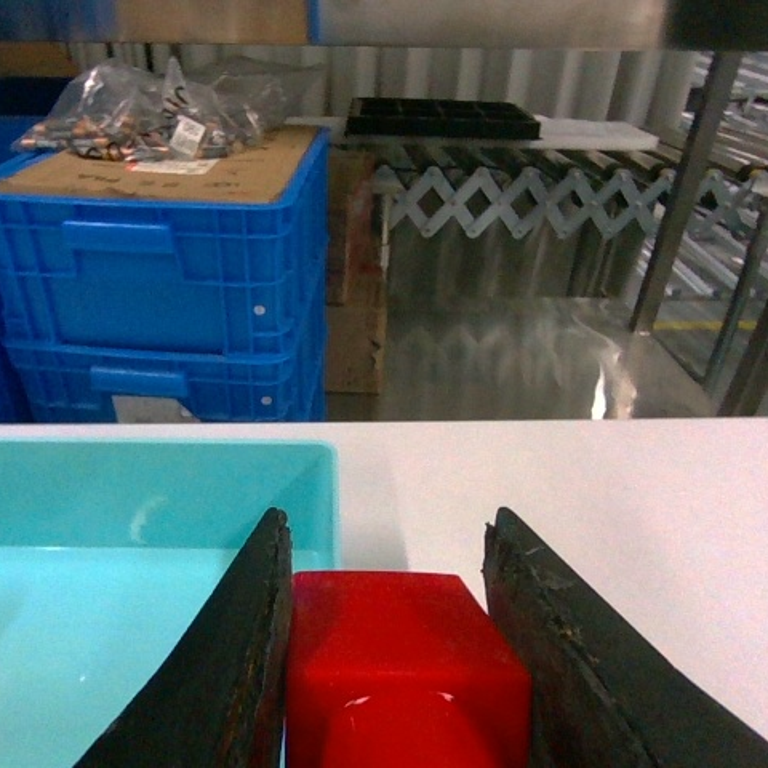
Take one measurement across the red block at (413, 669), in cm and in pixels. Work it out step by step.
True span ≈ 2.9 cm
Edges: (287, 669), (524, 669)
Span in the image = 524 - 287 = 237 px
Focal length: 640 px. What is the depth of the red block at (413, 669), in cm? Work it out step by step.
Distance from the camera = focal length · true span / span in the image = 640 · 2.9 / 237 = 7.8 cm
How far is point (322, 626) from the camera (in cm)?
8.7
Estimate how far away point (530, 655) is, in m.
0.077
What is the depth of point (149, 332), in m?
0.666
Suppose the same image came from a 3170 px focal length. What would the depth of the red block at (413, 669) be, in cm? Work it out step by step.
Distance from the camera = focal length · true span / span in the image = 3170 · 2.9 / 237 = 38.8 cm
